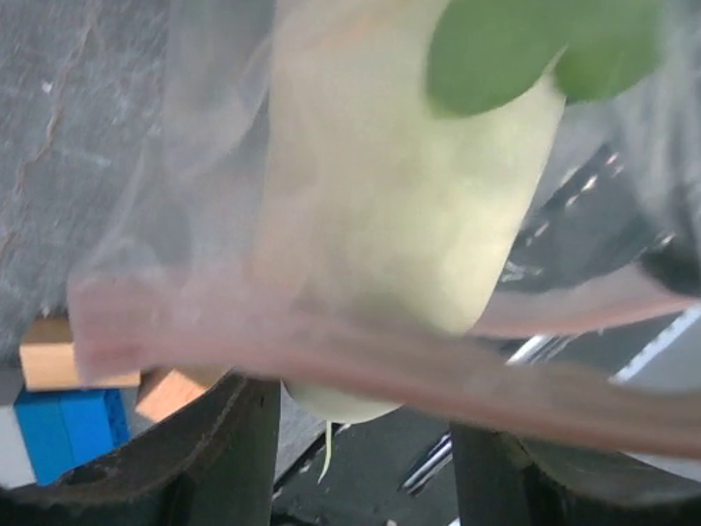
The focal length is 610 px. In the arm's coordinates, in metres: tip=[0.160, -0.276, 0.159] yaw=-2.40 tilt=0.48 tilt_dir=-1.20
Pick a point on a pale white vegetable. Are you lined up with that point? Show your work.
Pale white vegetable: pixel (422, 264)
Spot straight below the gripper: (364, 352)
Gap right in the image ≈ 0.006 m
Gap up in the image ≈ 0.036 m
Image right, in the arm's axes = (cos(yaw), sin(yaw)) = (cos(-2.40), sin(-2.40)) = (-0.737, -0.675)
Image up, in the arm's axes = (-sin(yaw), cos(yaw)) = (0.675, -0.737)
Move = gap right × image right + gap up × image up = 0.006 × (-0.737, -0.675) + 0.036 × (0.675, -0.737) = (0.020, -0.031) m
Target = tip + move = (0.160, -0.276) + (0.020, -0.031) = (0.180, -0.307) m
Distance to move = √(0.020² + (-0.031)²) = 0.037 m
Lined up (within 0.02 m)? 0.037 ≥ 0.02, so no
